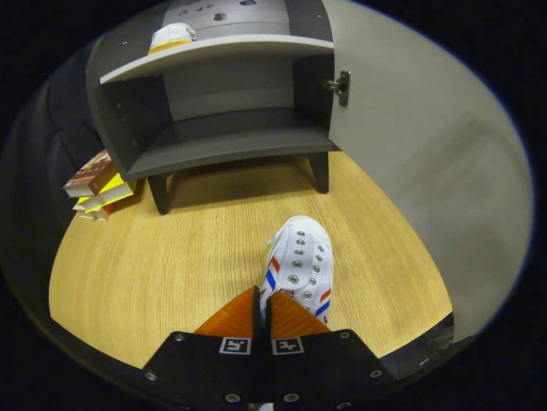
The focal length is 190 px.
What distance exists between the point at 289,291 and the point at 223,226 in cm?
17.2

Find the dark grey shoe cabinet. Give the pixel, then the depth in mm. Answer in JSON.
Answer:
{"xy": [224, 143], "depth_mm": 256}

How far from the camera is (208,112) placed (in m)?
0.394

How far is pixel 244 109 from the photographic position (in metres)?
0.407

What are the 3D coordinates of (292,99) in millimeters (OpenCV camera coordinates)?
(52, -317, 411)

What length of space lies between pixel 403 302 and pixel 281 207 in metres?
0.268

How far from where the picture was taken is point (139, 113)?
22.4cm

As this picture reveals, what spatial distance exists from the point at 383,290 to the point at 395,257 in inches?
2.75

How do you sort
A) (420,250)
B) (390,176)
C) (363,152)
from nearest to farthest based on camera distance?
(390,176), (363,152), (420,250)

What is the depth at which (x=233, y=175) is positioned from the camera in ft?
1.208

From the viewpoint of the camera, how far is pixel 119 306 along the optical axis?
0.550ft

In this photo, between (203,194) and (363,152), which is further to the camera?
(203,194)

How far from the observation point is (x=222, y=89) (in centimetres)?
35.8

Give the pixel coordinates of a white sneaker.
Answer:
(305,260)

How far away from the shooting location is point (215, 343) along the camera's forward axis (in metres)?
0.059

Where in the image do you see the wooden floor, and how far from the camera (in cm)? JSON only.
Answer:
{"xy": [166, 269], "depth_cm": 22.1}

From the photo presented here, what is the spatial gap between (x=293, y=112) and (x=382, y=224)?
0.333 m

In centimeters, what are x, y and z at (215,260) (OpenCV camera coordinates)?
(-7.8, 8.5, 23.5)

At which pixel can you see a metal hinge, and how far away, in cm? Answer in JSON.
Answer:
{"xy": [341, 87], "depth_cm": 19.2}

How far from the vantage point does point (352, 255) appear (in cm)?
25.2

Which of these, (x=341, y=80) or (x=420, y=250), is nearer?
(x=341, y=80)
